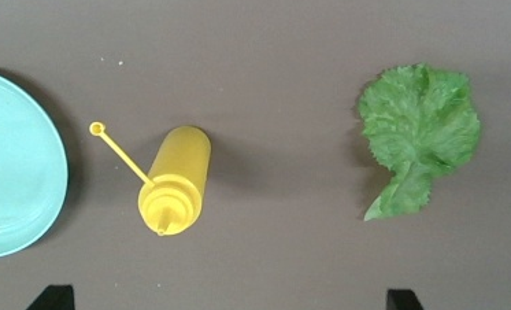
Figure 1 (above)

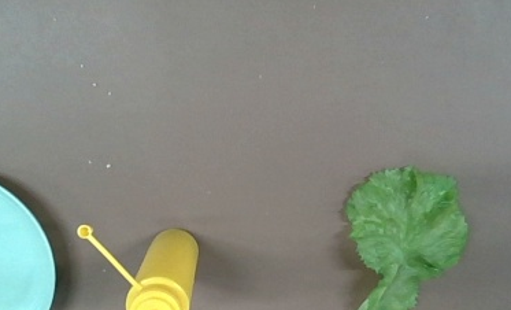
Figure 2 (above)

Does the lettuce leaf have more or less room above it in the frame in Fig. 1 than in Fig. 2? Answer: Less
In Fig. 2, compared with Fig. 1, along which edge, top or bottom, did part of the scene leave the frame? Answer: Bottom
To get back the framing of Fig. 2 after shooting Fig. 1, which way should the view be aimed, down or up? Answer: Up
